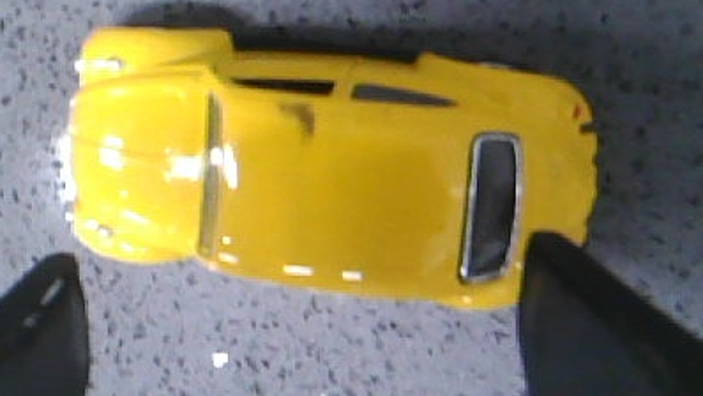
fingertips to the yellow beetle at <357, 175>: 4 centimetres.
